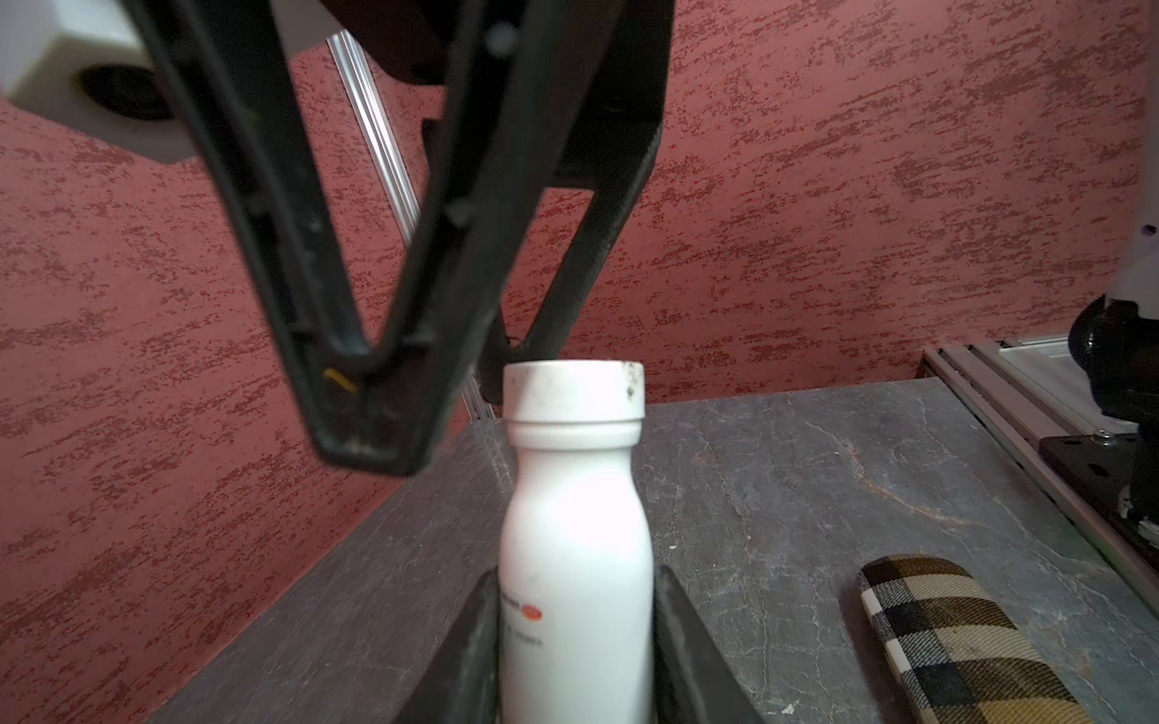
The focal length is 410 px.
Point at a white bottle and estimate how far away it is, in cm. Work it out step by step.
Location: (573, 541)
Opposite edges: (500, 542), (650, 542)
Apparent span = 650 − 500 = 150 px
Actual span ≈ 3.0 cm
Depth = focal length × actual span ÷ apparent span = 410 × 3.0 ÷ 150 = 8.2 cm
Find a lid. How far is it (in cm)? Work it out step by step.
Location: (561, 390)
Opposite edges: (504, 391), (644, 391)
Apparent span = 644 − 504 = 140 px
Actual span ≈ 2.9 cm
Depth = focal length × actual span ÷ apparent span = 410 × 2.9 ÷ 140 = 8.5 cm
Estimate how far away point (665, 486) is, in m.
0.442
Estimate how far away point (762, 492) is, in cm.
39.3
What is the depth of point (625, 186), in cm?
10.6
